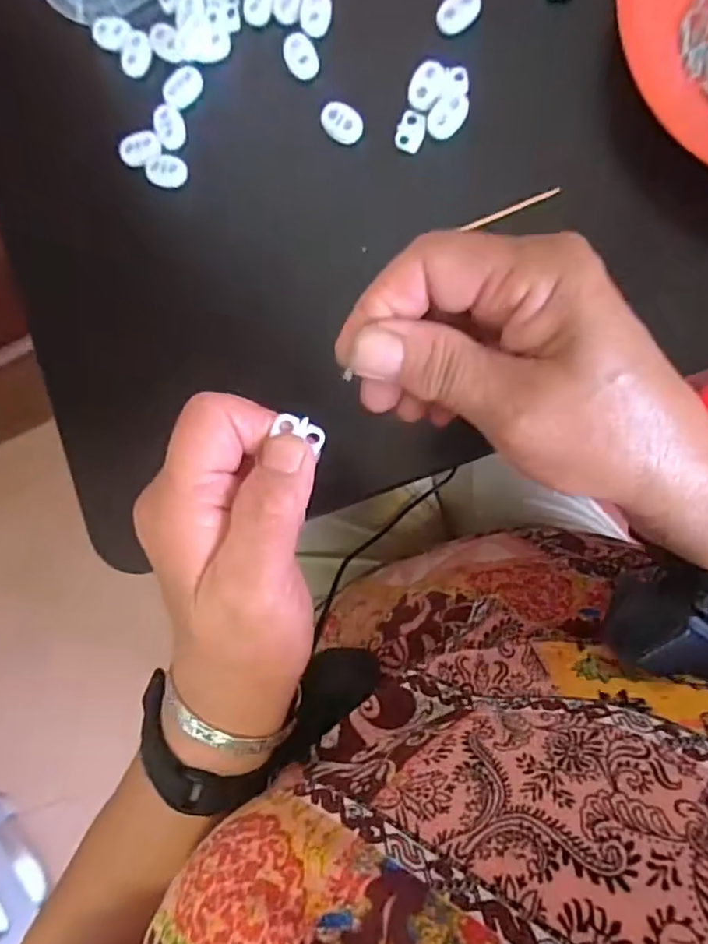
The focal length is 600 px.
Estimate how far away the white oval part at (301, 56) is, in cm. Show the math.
Opposite edges: (292, 33), (309, 81)
Physical size ≈ 2.6 cm
Size in the image = sqrt((309 - 292)^2 + (81 - 33)^2) = 51 px
Depth = focal length * physical size / size in the image = 600 * 2.6 / 51 = 30.6 cm
